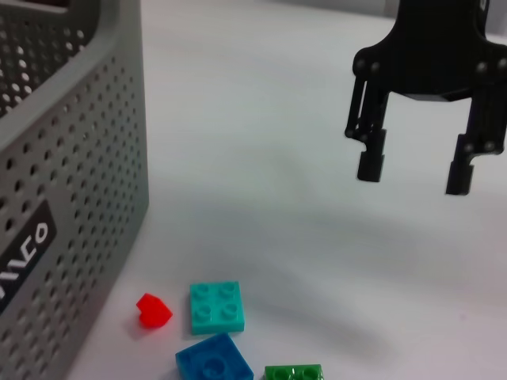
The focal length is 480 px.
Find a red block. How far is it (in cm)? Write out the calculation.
Location: (155, 314)
Opposite edges: (139, 300), (163, 324)
Size in pixels = √((163 − 139)² + (324 − 300)²) = 34 px
Real size ≈ 2.0 cm
Distance from the camera = focal length × real size / size in pixels = 480 × 2.0 / 34 = 28.2 cm
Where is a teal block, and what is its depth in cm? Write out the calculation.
Location: (215, 302)
Opposite edges: (191, 309), (242, 306)
Size in pixels = √((242 − 191)² + (309 − 306)²) = 51 px
Real size ≈ 3.1 cm
Distance from the camera = focal length × real size / size in pixels = 480 × 3.1 / 51 = 29.2 cm
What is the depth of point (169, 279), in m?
0.318
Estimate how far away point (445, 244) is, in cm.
36.1
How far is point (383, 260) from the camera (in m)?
0.344
